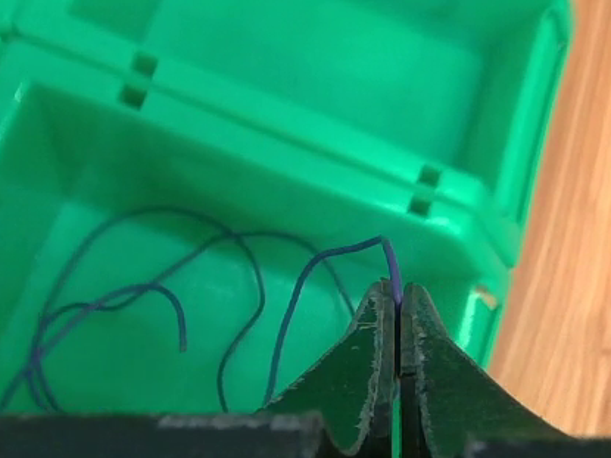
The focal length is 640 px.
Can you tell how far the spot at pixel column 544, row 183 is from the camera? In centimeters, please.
roughly 28.7 cm

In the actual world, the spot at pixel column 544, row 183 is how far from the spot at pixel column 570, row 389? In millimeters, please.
roughly 95 mm

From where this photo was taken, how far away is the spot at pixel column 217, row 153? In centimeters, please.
roughly 19.1 cm

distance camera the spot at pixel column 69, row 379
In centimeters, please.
roughly 24.1 cm

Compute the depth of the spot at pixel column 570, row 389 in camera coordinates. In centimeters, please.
roughly 27.1 cm

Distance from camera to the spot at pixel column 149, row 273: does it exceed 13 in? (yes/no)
no

